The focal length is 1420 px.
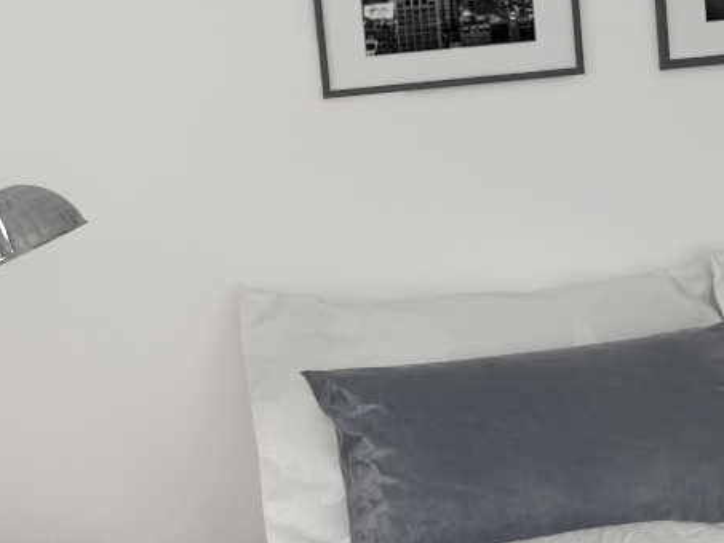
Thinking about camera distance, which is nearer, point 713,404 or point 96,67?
point 713,404

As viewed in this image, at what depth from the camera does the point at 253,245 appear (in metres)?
2.87

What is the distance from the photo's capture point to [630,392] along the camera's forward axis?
7.99 feet

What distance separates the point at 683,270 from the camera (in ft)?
9.59

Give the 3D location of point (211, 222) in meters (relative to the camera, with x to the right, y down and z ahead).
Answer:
(-0.30, -0.10, 2.86)

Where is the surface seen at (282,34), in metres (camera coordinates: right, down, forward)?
(-0.16, -0.47, 2.86)

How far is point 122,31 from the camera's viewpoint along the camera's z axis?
2.81 meters

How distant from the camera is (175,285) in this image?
2.85 metres

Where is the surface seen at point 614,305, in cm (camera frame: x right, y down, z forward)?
(49, 7, 275)

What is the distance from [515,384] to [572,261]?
0.60m

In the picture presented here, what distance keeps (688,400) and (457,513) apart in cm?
47

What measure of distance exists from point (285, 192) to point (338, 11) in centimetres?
38

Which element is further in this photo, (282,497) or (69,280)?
(69,280)

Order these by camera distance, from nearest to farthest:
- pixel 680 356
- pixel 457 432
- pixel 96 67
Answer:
pixel 457 432 < pixel 680 356 < pixel 96 67

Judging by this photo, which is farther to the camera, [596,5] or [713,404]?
[596,5]

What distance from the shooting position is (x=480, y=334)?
2.65 meters

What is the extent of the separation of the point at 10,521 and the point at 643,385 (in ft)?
4.24

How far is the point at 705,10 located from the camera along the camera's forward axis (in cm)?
299

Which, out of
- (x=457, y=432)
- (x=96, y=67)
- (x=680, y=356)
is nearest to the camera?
(x=457, y=432)

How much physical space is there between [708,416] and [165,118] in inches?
47.3

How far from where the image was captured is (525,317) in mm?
2692

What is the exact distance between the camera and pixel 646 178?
300 cm

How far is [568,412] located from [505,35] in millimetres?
895
